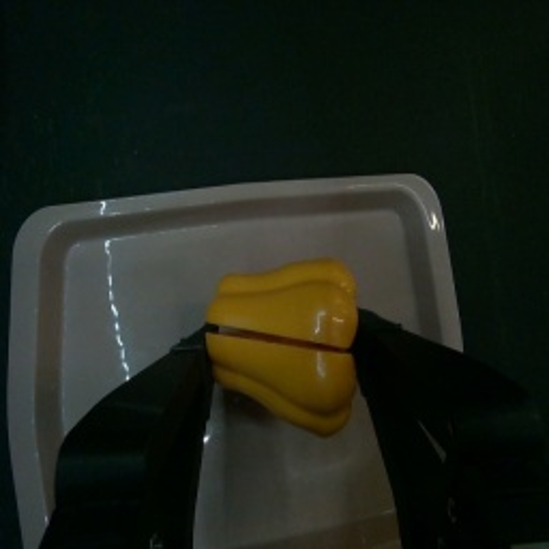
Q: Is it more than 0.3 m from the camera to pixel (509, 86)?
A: No.
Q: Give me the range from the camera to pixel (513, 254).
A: About 19.3 cm.
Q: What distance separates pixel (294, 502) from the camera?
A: About 17.0 cm.
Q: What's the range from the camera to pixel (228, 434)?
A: About 16.7 cm.
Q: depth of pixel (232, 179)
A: About 17.4 cm.
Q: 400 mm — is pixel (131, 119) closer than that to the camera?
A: Yes.
